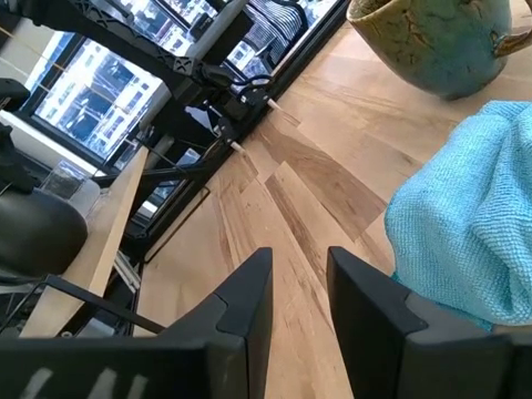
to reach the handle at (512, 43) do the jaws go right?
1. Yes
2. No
1
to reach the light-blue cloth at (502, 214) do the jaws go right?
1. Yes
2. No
1
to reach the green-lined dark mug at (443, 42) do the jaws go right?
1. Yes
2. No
1
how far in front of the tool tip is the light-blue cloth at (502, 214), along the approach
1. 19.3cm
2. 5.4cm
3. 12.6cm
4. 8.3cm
2
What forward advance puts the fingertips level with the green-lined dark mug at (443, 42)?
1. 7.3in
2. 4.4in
1
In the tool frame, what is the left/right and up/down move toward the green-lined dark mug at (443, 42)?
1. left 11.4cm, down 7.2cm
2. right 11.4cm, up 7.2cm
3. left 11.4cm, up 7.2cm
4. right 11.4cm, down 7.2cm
2
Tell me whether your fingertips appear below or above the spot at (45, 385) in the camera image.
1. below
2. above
2
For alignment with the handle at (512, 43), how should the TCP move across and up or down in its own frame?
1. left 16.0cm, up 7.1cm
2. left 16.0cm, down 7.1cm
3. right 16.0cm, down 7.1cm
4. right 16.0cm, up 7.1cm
4
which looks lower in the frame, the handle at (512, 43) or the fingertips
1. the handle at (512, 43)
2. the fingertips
2
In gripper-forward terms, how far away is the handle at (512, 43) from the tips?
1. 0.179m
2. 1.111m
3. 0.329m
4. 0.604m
1
